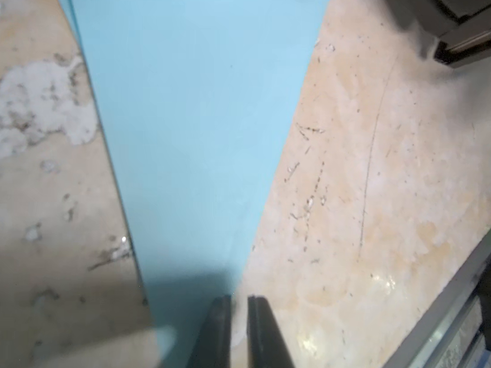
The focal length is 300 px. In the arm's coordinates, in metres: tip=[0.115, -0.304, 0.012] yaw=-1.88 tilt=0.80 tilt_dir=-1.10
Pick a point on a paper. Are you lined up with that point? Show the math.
Paper: pixel (200, 59)
Spot straight below the gripper: (231, 303)
Error right in the picture: about -0.013 m
Error up in the picture: about 0.076 m
Picture right, in the arm's axes = (cos(yaw), sin(yaw)) = (cos(-1.88), sin(-1.88)) = (-0.304, -0.953)
Picture up, in the arm's axes = (-sin(yaw), cos(yaw)) = (0.953, -0.304)
Move = error right * picture right + error up * picture up = -0.013 * (-0.304, -0.953) + 0.076 * (0.953, -0.304) = (0.076, -0.011) m
New position = tip + move = (0.115, -0.304) + (0.076, -0.011) = (0.191, -0.315) m
Length of the move = sqrt(0.076^2 + (-0.011)^2) = 0.077 m
Lined up (within 0.02 m)? 0.077 >= 0.02, so no
